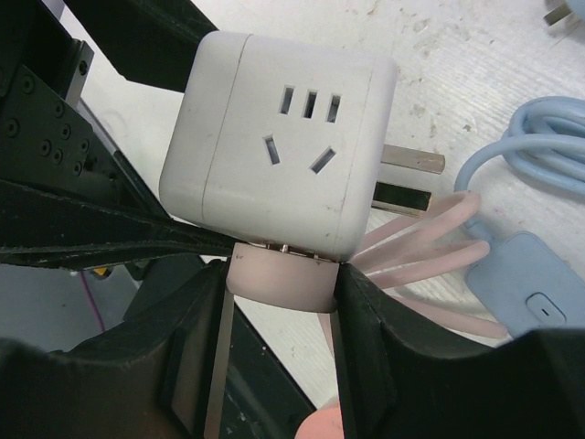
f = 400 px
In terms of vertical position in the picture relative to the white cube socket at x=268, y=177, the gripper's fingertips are further down.
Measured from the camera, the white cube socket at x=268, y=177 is 109 millimeters away.
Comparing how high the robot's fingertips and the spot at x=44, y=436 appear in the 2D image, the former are higher.
